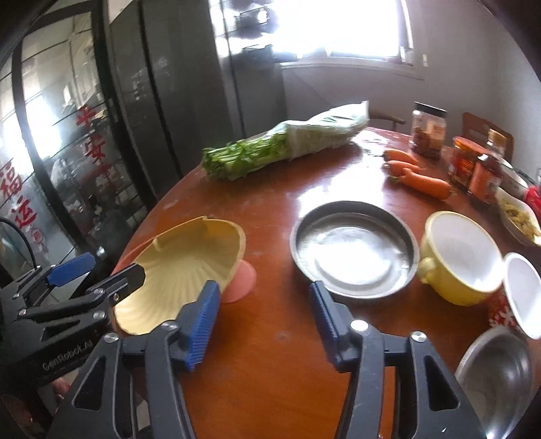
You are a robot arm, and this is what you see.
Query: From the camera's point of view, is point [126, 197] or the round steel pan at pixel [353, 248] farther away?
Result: point [126, 197]
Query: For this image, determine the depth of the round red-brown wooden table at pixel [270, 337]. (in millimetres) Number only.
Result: 161
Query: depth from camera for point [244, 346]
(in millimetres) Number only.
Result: 157
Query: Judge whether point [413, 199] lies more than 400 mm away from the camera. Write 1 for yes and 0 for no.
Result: 0
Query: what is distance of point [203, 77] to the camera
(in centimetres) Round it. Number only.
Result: 70
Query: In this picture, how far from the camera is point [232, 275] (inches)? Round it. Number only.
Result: 6
